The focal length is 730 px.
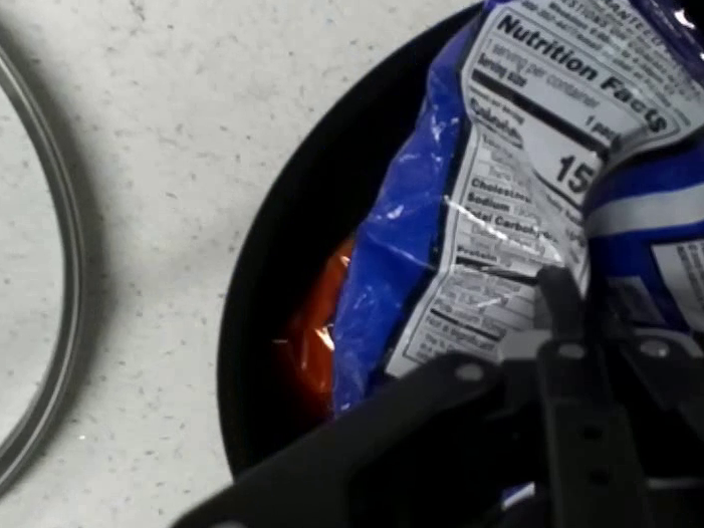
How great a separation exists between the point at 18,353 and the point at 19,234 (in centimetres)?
4.9

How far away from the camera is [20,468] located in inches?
12.52

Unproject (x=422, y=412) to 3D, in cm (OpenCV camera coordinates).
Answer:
(1.0, 2.2, 10.8)

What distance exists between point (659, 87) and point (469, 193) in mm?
47

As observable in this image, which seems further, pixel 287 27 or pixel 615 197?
pixel 287 27

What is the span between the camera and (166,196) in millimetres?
290

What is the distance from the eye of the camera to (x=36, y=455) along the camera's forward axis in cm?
32.0

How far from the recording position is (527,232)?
15.6cm

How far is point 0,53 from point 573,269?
0.219 metres

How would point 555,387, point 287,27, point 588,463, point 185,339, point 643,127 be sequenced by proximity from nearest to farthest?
1. point 588,463
2. point 555,387
3. point 643,127
4. point 287,27
5. point 185,339

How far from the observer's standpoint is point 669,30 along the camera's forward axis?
152 millimetres

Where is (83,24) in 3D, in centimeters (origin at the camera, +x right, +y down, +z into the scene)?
(-9.4, -8.5, 26.9)

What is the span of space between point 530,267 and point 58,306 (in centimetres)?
21.0

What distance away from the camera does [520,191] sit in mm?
156

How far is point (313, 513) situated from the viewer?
9.0cm

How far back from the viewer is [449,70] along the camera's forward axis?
0.527ft

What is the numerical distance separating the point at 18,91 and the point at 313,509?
0.231 m

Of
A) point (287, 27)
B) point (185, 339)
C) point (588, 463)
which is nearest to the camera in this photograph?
point (588, 463)

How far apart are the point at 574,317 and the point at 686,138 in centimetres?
4.9

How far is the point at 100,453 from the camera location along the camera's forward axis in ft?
1.055

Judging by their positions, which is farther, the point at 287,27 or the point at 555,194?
the point at 287,27

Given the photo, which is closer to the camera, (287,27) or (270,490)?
(270,490)

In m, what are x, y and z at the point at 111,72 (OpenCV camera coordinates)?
(-0.086, -0.069, 0.275)
